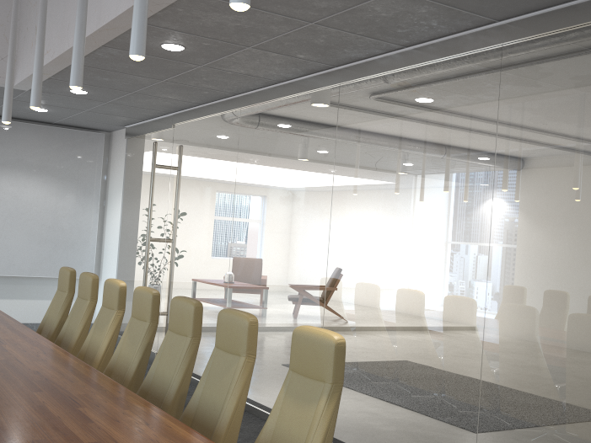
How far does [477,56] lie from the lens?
5.47 metres

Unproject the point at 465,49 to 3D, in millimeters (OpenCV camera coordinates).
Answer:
(1262, -1277, 5536)

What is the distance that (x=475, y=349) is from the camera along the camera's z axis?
208 inches

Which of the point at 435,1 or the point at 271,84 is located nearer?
the point at 435,1

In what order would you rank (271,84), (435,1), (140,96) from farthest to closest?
(140,96) > (271,84) > (435,1)

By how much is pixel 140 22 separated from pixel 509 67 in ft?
9.42

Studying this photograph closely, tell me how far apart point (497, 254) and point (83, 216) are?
29.2ft

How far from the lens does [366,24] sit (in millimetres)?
5560

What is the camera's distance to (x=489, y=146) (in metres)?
5.30

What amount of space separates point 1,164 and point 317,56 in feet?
23.4

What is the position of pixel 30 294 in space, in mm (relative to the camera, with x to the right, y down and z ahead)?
(-4348, 1198, 12309)

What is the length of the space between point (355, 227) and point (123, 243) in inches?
243

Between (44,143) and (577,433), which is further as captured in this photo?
(44,143)

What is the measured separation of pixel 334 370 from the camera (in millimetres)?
3812

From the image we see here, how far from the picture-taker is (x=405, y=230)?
19.7 ft

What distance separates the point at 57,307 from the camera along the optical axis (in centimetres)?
793

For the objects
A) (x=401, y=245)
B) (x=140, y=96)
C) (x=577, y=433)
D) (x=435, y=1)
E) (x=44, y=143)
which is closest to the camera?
(x=577, y=433)

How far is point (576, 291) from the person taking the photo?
4.59 meters

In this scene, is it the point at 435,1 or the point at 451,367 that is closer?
the point at 435,1

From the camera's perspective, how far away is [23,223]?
12.0m

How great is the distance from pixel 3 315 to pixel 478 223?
16.2ft

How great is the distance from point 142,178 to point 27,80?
2937 mm

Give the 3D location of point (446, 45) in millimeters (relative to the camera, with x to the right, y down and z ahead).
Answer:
(1155, -1345, 5719)
